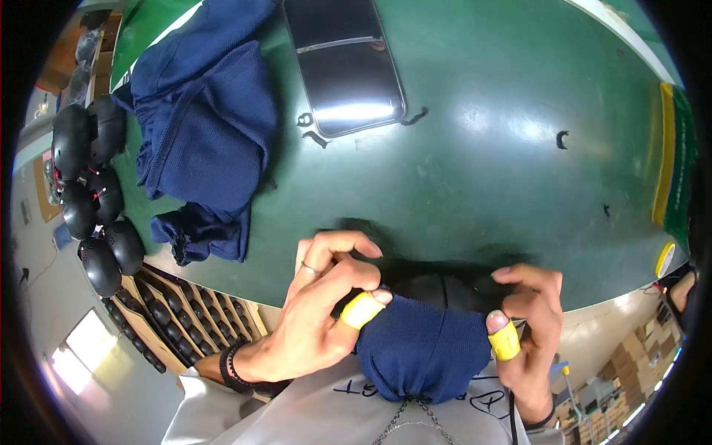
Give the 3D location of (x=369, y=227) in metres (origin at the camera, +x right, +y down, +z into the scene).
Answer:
(0.010, 0.012, 0.214)

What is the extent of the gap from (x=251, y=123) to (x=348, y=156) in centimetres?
8.4

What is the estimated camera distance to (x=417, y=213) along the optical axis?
194mm

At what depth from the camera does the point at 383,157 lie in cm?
18.2

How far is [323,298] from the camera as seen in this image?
152 millimetres

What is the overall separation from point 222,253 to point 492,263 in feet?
1.01

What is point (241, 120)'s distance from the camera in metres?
0.15

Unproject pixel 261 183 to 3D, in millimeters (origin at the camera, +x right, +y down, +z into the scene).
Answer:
(-98, -31, 213)

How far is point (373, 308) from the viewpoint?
169 millimetres

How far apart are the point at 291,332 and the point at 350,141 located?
0.531 ft

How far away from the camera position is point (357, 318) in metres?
0.17

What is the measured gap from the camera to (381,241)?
216mm

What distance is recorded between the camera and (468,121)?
1.038ft

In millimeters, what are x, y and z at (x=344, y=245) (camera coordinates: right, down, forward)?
(-12, 25, 179)

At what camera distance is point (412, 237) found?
0.21m
